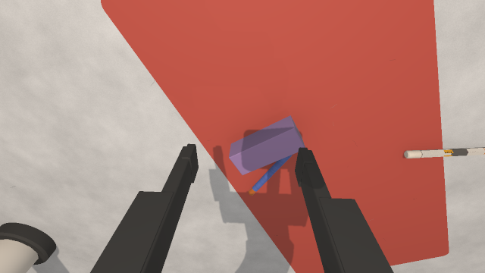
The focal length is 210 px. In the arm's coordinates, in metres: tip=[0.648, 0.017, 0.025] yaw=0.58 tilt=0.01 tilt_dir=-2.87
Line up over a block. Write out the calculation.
Block: pixel (266, 145)
Where the gripper would land: (248, 115)
Offset right in the picture ≈ 0.018 m
Offset up in the picture ≈ -0.019 m
Picture right, in the arm's axes = (cos(yaw), sin(yaw)) = (cos(0.58), sin(0.58)) = (0.836, 0.548)
Picture up, in the arm's axes = (-sin(yaw), cos(yaw)) = (-0.548, 0.836)
Move = offset right * picture right + offset up * picture up = 0.018 * (0.836, 0.548) + (-0.019) * (-0.548, 0.836) = (0.025, -0.006) m
Goal = tip + move = (0.648, 0.017) + (0.025, -0.006) = (0.673, 0.011) m
Distance to move = sqrt(0.025^2 + (-0.006)^2) = 0.026 m
Lined up before moving (within 0.02 m)? 0.026 >= 0.02, so no
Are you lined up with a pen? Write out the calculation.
Pen: pixel (267, 175)
Where the gripper would land: (248, 115)
Offset right in the picture ≈ 0.025 m
Offset up in the picture ≈ -0.075 m
Picture right, in the arm's axes = (cos(yaw), sin(yaw)) = (cos(0.58), sin(0.58)) = (0.836, 0.548)
Picture up, in the arm's axes = (-sin(yaw), cos(yaw)) = (-0.548, 0.836)
Move = offset right * picture right + offset up * picture up = 0.025 * (0.836, 0.548) + (-0.075) * (-0.548, 0.836) = (0.062, -0.049) m
Goal = tip + move = (0.648, 0.017) + (0.062, -0.049) = (0.710, -0.032) m
Distance to move = sqrt(0.062^2 + (-0.049)^2) = 0.079 m
Lined up (within 0.02 m)? 0.079 >= 0.02, so no
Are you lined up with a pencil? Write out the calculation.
Pencil: pixel (444, 152)
Where the gripper would land: (248, 115)
Offset right in the picture ≈ 0.208 m
Offset up in the picture ≈ -0.032 m
Picture right, in the arm's axes = (cos(yaw), sin(yaw)) = (cos(0.58), sin(0.58)) = (0.836, 0.548)
Picture up, in the arm's axes = (-sin(yaw), cos(yaw)) = (-0.548, 0.836)
Move = offset right * picture right + offset up * picture up = 0.208 * (0.836, 0.548) + (-0.032) * (-0.548, 0.836) = (0.191, 0.087) m
Goal = tip + move = (0.648, 0.017) + (0.191, 0.087) = (0.839, 0.104) m
Distance to move = sqrt(0.191^2 + 0.087^2) = 0.210 m
Lined up (within 0.02 m)? 0.210 >= 0.02, so no
